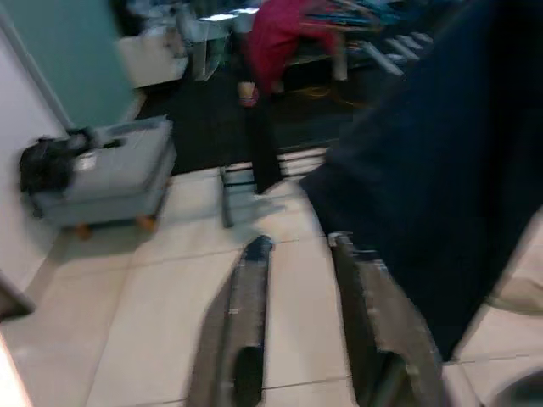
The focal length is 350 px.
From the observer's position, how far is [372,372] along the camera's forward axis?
0.229 feet

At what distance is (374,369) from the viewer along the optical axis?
0.07 m

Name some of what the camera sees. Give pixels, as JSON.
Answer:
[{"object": "grey suitcase", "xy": [109, 182]}]

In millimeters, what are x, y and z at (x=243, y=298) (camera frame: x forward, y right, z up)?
(76, -7, -21)

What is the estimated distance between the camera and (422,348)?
0.07m

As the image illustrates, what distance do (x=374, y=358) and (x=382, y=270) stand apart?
26 mm

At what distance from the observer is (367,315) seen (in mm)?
75

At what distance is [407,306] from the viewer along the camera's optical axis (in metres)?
0.08

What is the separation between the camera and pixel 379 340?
0.223 ft

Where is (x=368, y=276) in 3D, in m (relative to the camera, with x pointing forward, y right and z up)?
(0.082, 0.023, -0.018)

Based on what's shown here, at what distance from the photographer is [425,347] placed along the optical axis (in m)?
0.07

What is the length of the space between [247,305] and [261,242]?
0.03m

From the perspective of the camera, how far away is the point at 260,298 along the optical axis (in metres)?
0.08
